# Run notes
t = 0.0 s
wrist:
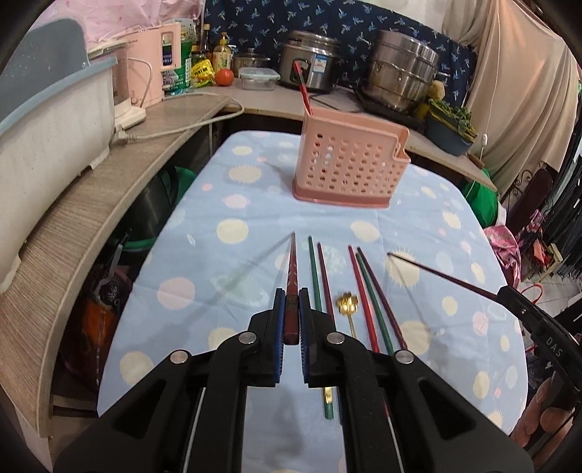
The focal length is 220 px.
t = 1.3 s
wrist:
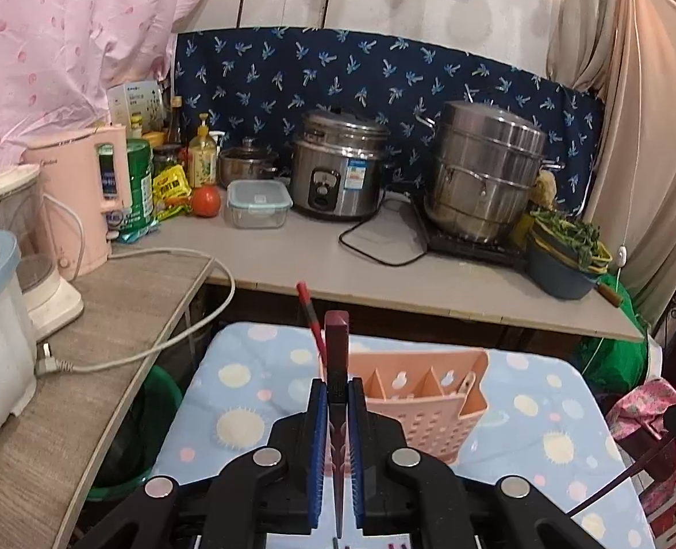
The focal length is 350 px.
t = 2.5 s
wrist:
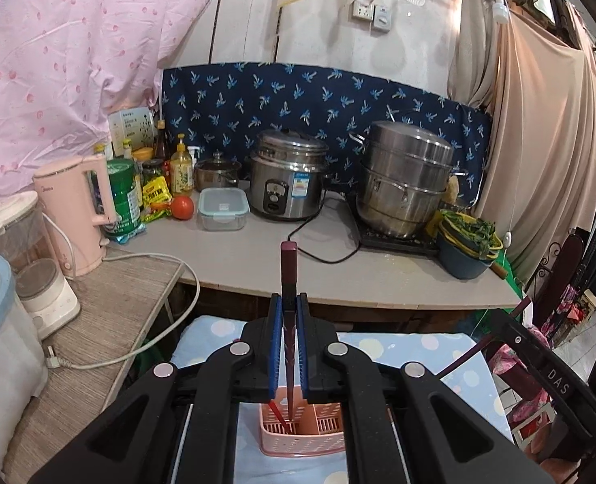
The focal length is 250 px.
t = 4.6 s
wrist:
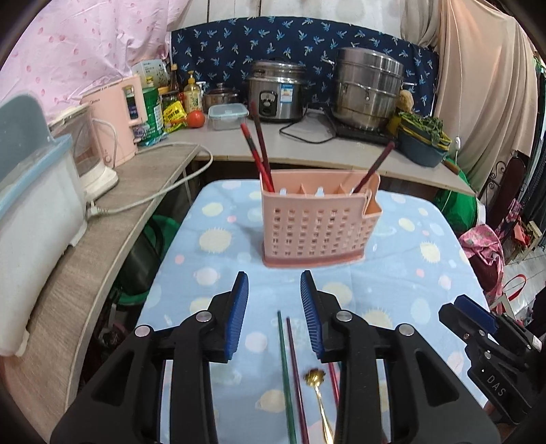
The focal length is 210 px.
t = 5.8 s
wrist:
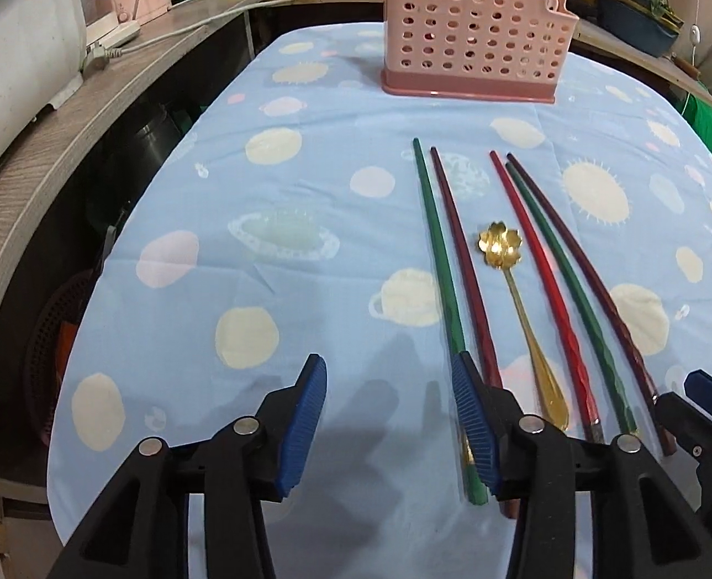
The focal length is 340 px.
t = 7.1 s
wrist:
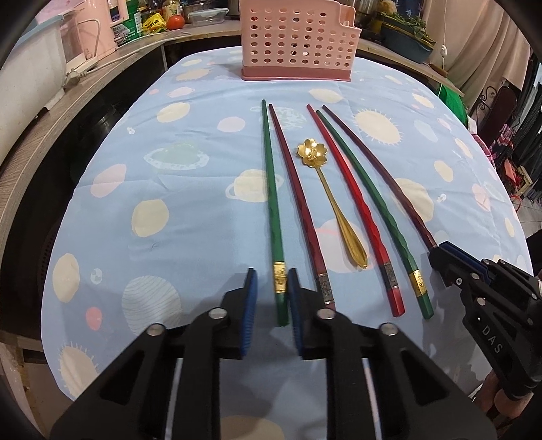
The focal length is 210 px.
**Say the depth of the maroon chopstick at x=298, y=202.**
In this image, the depth of the maroon chopstick at x=298, y=202 is roughly 0.156 metres.

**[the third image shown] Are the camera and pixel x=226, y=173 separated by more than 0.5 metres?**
Yes

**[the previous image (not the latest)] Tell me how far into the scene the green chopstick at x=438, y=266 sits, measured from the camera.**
Relative to the camera, the green chopstick at x=438, y=266 sits at a depth of 0.183 metres.

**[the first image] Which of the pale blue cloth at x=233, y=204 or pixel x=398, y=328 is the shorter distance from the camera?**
Of the pale blue cloth at x=233, y=204 and pixel x=398, y=328, the camera is closer to pixel x=398, y=328.

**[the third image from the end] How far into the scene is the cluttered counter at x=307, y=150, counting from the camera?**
The estimated depth of the cluttered counter at x=307, y=150 from the camera is 0.613 metres.

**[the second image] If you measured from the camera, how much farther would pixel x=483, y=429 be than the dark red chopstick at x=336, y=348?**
Pixel x=483, y=429 is farther from the camera than the dark red chopstick at x=336, y=348 by 0.326 metres.

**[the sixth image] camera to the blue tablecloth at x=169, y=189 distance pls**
In camera coordinates, the blue tablecloth at x=169, y=189 has a depth of 0.159 metres.

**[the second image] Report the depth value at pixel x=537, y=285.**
The z-distance from the camera to pixel x=537, y=285 is 0.796 metres.

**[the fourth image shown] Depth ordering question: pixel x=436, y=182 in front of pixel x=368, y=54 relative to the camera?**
No

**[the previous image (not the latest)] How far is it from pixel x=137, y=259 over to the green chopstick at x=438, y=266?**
The direct distance between pixel x=137, y=259 and the green chopstick at x=438, y=266 works out to 0.196 metres.

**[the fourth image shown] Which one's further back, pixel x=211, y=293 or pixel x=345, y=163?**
Measured from the camera, the farther of pixel x=211, y=293 and pixel x=345, y=163 is pixel x=345, y=163.

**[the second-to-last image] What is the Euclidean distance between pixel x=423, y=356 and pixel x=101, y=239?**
Going straight from pixel x=423, y=356 to pixel x=101, y=239 covers 0.518 metres.

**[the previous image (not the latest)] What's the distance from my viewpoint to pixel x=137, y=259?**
The estimated depth of pixel x=137, y=259 from the camera is 0.197 metres.

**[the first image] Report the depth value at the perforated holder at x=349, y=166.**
The perforated holder at x=349, y=166 is at a depth of 0.328 metres.

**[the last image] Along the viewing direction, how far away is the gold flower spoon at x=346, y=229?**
The gold flower spoon at x=346, y=229 has a depth from the camera of 0.146 metres.

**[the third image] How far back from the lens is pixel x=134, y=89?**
The image puts pixel x=134, y=89 at a depth of 0.643 metres.

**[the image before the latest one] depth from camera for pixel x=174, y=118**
The camera is separated from pixel x=174, y=118 by 0.459 metres.

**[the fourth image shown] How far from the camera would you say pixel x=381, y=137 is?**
Pixel x=381, y=137 is at a depth of 0.691 metres.

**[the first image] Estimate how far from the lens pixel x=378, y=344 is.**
Looking through the camera, pixel x=378, y=344 is about 0.230 metres away.

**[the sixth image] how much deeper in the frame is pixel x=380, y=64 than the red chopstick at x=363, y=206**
With the red chopstick at x=363, y=206 set to zero depth, pixel x=380, y=64 sits at 0.247 metres.

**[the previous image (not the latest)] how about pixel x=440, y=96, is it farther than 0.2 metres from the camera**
Yes

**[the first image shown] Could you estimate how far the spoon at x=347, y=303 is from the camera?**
The distance between the lens and the spoon at x=347, y=303 is 0.252 metres.

